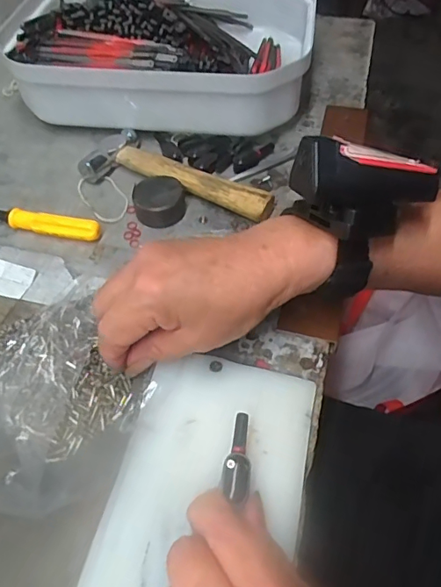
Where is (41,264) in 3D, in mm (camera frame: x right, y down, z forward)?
(-127, -21, 354)

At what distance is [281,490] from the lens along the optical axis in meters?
0.251

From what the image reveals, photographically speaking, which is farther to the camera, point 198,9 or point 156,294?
point 198,9

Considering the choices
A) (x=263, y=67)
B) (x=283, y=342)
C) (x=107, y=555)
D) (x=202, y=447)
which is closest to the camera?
(x=107, y=555)

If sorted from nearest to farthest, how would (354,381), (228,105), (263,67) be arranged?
(228,105) < (263,67) < (354,381)

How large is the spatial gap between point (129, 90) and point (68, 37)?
0.110 meters

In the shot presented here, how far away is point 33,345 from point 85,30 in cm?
31.7

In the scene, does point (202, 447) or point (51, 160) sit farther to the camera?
point (51, 160)

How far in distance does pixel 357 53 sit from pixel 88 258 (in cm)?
38.3

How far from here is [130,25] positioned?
1.479 feet

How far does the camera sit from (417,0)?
2.035 metres

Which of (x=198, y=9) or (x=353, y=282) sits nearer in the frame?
(x=353, y=282)

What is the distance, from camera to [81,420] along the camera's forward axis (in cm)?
27.9

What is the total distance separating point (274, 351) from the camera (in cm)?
30.9

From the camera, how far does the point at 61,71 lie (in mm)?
387

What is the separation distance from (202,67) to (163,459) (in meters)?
0.365

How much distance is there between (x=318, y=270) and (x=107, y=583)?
7.04 inches

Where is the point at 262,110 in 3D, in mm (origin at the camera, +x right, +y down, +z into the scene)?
(34, -150, 399)

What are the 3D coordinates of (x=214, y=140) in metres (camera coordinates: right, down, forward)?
(-0.005, -0.133, 0.427)

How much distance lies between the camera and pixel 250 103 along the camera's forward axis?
0.390 meters

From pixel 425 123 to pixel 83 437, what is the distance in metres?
1.598

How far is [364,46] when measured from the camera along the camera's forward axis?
54.3 centimetres

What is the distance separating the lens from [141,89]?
0.393 m
